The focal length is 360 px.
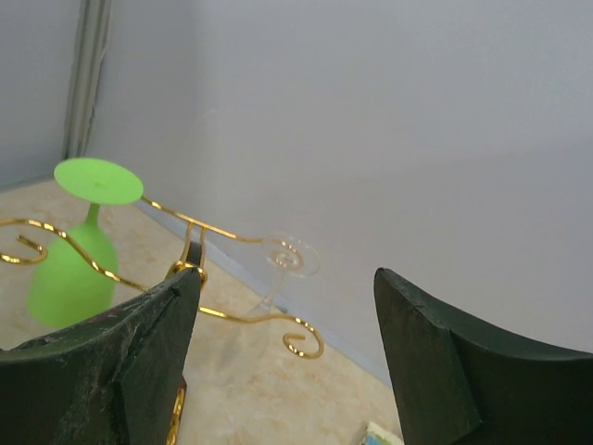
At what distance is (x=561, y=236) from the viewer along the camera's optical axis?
1.643 feet

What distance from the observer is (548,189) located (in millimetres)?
488

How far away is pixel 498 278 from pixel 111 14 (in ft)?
2.632

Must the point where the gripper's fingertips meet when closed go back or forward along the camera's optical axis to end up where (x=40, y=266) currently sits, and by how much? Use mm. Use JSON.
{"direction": "forward", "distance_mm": 218}

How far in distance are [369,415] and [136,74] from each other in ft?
2.405

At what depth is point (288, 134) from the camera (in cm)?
60.5

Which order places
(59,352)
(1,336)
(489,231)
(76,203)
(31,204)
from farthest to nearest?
(76,203), (31,204), (489,231), (1,336), (59,352)

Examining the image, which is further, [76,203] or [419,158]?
[76,203]

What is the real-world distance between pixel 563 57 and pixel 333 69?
0.290m

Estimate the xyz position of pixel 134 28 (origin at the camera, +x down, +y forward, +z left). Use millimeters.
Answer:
(-353, 644, 290)

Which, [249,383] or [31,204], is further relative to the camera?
[31,204]

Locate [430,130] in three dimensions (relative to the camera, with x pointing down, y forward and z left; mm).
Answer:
(-137, 519, -192)

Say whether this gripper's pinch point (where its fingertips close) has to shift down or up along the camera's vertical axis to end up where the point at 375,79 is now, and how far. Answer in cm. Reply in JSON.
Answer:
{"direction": "up", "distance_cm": 23.1}

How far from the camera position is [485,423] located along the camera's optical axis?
0.222 ft

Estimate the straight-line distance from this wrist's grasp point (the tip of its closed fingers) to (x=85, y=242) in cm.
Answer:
29.6

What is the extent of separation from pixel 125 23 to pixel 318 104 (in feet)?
1.289

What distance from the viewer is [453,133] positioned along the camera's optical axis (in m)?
0.509

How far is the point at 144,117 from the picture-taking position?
0.705 metres

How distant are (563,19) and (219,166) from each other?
1.772ft

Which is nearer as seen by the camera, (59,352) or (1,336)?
(59,352)

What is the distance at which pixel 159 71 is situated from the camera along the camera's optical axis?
2.153 ft

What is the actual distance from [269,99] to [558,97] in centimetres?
40.3

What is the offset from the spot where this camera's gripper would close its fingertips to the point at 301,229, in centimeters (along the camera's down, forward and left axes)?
(-1.3, 50.8, -1.3)

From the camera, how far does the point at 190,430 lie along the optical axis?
17.82 inches

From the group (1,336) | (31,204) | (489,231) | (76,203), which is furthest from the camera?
(76,203)

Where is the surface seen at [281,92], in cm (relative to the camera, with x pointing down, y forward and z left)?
(-21.5, 58.4, 2.4)

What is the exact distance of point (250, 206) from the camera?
682mm
